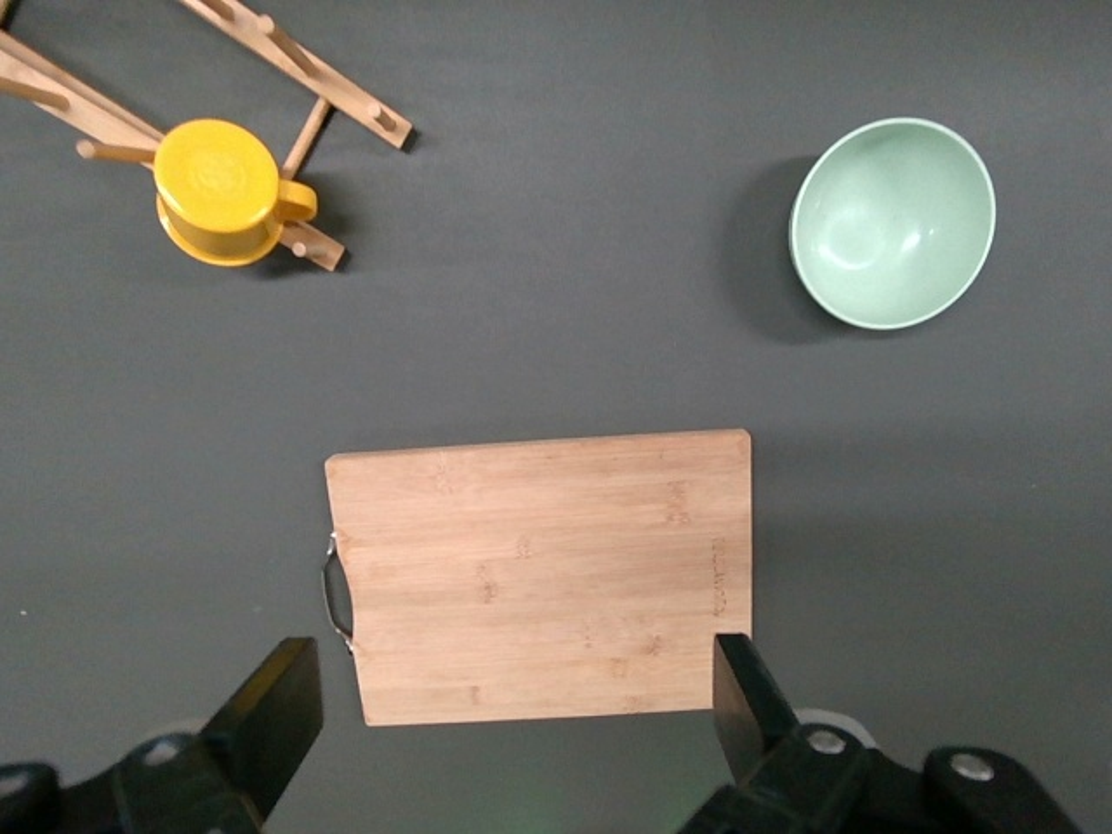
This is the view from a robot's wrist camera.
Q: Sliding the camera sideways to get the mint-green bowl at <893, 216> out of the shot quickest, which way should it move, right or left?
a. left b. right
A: a.
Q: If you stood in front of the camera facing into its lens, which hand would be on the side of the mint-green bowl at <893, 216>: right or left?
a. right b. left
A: b.
